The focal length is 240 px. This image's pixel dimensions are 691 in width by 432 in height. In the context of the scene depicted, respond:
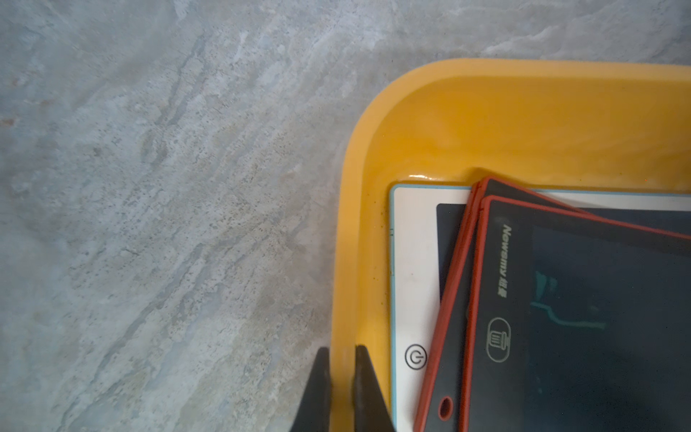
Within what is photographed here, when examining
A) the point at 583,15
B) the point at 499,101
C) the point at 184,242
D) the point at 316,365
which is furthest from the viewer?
the point at 583,15

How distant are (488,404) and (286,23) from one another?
0.835ft

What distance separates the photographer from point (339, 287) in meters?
0.086

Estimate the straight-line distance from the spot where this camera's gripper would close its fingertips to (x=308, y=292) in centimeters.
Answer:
5.8

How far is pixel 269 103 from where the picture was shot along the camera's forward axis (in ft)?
0.549

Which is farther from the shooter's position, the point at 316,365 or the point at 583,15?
the point at 583,15

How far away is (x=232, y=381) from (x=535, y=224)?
0.194 m

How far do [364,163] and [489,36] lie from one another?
0.171m

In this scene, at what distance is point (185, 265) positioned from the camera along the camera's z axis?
150 millimetres

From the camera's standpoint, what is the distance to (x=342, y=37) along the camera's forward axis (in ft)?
0.580

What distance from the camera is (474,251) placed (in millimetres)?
136

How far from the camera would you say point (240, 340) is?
144mm

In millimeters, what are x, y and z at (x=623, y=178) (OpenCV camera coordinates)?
(181, -24, 154)

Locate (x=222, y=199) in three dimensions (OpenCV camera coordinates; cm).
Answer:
(-7.7, -1.1, 15.6)

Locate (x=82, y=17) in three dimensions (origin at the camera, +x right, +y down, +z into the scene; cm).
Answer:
(-18.6, -13.4, 17.3)

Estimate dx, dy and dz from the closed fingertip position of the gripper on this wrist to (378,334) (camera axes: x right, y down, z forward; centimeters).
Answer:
(2.1, 1.1, 4.2)

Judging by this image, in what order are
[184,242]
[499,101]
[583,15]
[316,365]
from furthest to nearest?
[583,15] > [184,242] > [499,101] > [316,365]

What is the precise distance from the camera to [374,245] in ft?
0.479

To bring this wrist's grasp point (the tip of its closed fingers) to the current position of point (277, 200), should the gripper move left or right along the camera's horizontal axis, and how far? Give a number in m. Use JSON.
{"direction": "left", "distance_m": 0.042}

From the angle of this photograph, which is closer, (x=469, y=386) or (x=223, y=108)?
(x=469, y=386)

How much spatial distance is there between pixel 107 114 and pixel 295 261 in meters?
0.158

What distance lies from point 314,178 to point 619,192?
0.637 feet

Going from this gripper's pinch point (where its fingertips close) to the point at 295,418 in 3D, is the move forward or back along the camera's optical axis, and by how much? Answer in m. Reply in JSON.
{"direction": "back", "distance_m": 0.033}

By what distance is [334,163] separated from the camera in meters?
0.162

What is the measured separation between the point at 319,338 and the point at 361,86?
160mm

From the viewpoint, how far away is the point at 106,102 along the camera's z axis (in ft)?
0.537

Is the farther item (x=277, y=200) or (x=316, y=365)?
(x=277, y=200)
